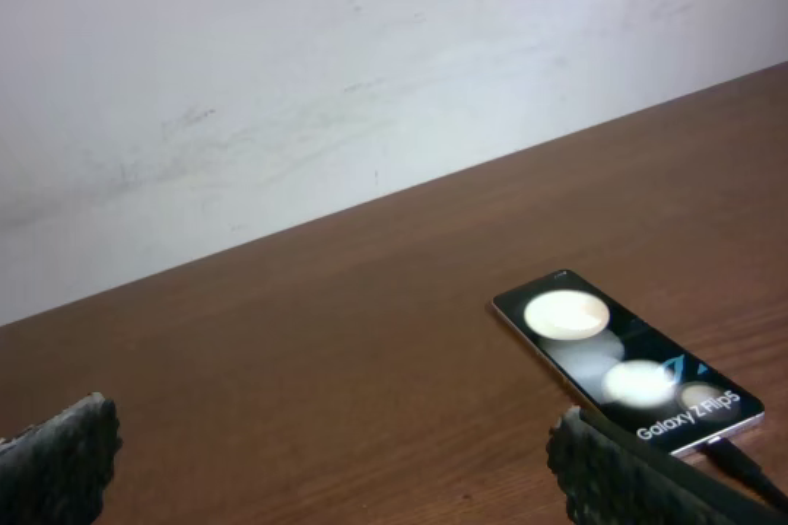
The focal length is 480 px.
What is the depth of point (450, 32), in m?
0.558
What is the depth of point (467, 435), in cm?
28.6
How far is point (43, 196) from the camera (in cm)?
56.2
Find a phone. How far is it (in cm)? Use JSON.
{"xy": [657, 391], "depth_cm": 27.1}
